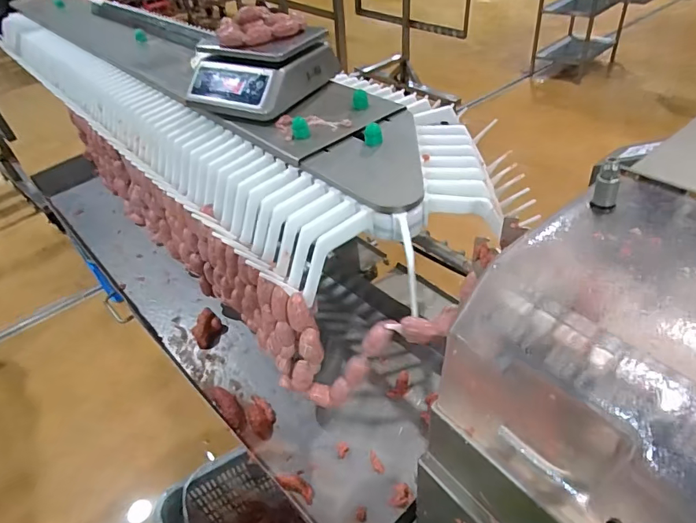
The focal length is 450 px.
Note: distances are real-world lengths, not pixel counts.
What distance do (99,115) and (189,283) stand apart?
1.987 feet

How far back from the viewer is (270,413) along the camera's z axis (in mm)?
890

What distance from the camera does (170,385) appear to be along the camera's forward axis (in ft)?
5.971

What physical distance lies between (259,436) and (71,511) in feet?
3.598

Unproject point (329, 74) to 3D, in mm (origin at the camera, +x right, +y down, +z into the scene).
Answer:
(-43, -426, 1035)

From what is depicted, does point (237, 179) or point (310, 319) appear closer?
point (310, 319)

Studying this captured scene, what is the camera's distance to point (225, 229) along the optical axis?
85.1 cm

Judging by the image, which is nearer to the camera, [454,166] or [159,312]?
[454,166]

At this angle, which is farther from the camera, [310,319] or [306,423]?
[306,423]

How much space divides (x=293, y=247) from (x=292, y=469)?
412 millimetres

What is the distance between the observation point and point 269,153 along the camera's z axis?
869mm

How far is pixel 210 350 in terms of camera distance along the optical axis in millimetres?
1049

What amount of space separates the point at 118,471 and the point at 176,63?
4.567 feet

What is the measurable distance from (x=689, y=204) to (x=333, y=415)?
67.8cm

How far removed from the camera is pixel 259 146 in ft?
2.920

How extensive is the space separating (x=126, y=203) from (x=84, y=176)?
1.572 ft

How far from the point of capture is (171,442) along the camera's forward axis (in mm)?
1667

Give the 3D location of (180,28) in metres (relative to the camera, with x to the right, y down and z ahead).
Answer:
(-0.547, -0.758, 1.480)

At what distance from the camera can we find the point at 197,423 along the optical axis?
169.2 centimetres

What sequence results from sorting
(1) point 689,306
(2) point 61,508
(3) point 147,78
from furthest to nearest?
(2) point 61,508
(3) point 147,78
(1) point 689,306

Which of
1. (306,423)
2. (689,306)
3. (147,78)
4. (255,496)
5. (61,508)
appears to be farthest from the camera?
(61,508)

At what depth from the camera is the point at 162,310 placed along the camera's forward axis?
116.7 cm

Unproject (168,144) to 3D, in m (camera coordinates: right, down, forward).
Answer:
(-0.406, -0.265, 1.029)
